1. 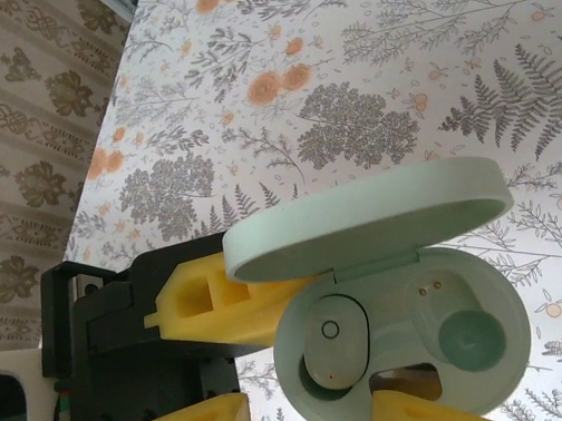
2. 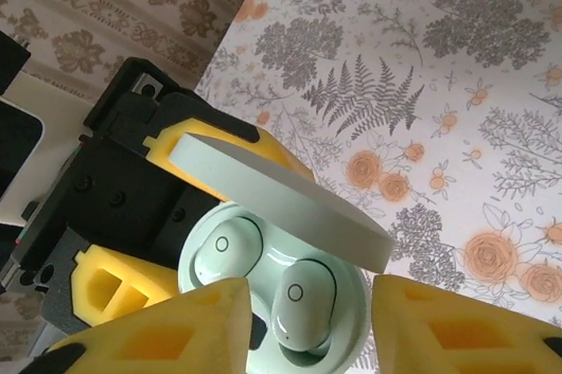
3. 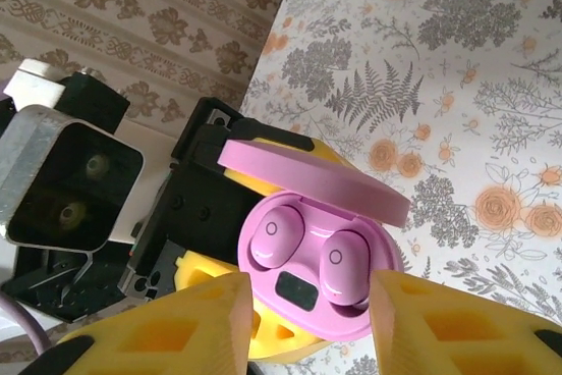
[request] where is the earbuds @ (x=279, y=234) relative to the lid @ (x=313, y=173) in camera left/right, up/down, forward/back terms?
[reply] 0.4 inches left; 0.9 inches down; 1.3 inches forward
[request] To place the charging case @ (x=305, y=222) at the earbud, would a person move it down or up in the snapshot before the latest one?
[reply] down
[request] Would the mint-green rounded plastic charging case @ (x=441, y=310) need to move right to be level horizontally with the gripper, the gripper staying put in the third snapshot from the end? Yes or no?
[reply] no
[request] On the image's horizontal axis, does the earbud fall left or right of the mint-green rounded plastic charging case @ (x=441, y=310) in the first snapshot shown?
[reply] left
